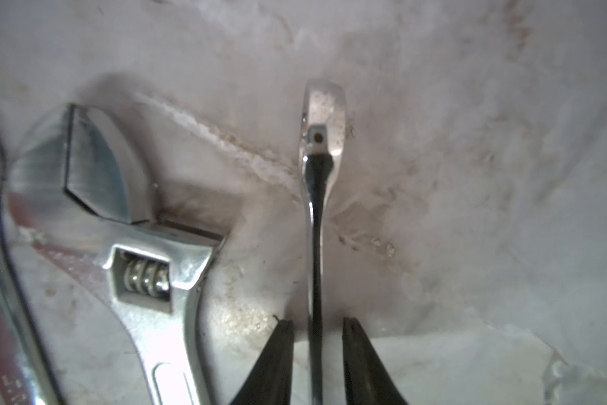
What's the depth to the adjustable wrench @ (79,191), in inches? Number only.
2.9

Relative to where the hand is now, is the adjustable wrench @ (79,191) left or right?
left

Need the vertical delta between the gripper's pointing axis and the adjustable wrench @ (79,191) in gripper coordinates. (Unit: inches) Number only. Positive means up.
2.3

